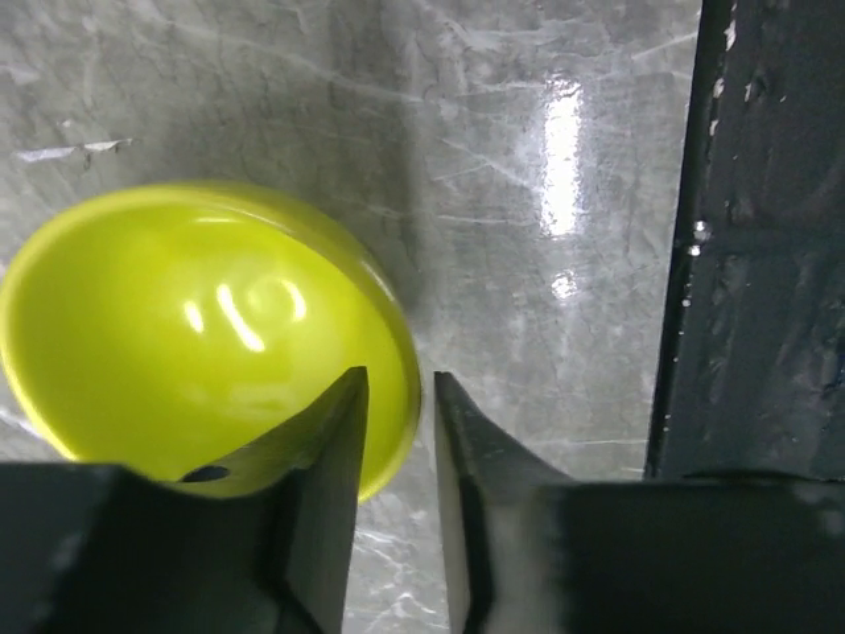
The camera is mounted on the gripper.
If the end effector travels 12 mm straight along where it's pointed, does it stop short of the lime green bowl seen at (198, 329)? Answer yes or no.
Yes

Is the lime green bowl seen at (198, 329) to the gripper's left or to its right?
left

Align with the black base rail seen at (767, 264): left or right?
right

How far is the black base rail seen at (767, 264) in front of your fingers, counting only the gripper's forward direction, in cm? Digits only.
5

